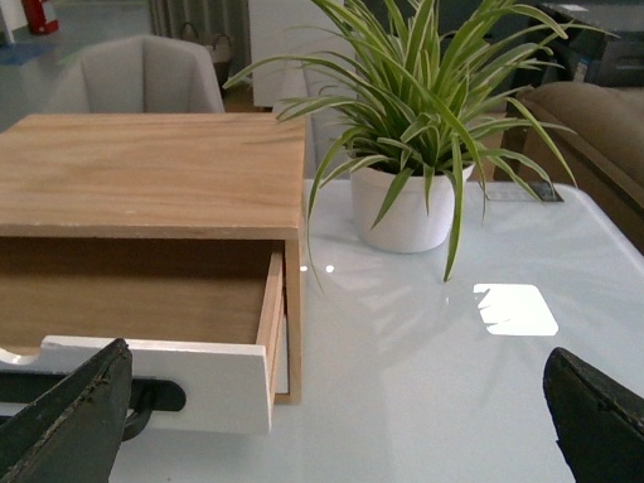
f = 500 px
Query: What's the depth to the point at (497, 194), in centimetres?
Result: ~90.5 cm.
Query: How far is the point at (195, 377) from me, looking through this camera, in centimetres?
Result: ~30.8 cm.
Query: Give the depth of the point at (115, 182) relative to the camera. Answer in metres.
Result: ~0.448 m.
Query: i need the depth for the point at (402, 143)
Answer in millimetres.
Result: ~625 mm.
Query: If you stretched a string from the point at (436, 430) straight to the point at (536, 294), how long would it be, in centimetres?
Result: ~27.2 cm.
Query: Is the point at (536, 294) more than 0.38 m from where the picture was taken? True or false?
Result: True.
